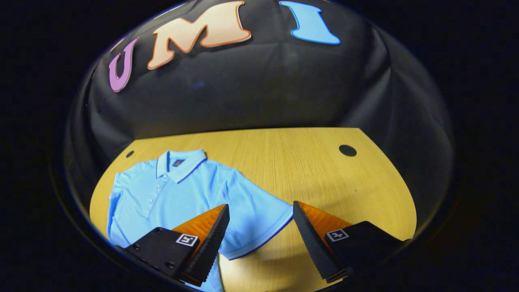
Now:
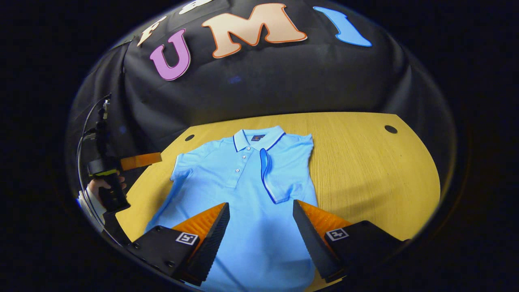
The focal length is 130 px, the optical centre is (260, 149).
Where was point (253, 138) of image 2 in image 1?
[174, 163]
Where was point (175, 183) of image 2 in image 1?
[111, 203]
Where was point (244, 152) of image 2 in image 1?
[161, 180]
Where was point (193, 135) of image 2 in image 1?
[133, 151]
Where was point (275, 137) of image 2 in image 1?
[192, 164]
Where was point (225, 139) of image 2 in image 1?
[151, 162]
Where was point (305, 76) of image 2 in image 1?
[240, 85]
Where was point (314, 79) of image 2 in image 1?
[251, 88]
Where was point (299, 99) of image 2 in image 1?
[232, 113]
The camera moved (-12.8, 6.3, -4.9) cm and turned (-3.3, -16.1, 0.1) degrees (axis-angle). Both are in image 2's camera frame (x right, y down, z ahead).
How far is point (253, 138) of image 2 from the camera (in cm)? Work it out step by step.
In image 1: (174, 163)
Lens distortion: too large to triangulate
Depth by eye ≈ 41.3 cm
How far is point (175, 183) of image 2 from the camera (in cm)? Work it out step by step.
In image 1: (111, 203)
Lens distortion: too large to triangulate
Depth by eye ≈ 30.4 cm
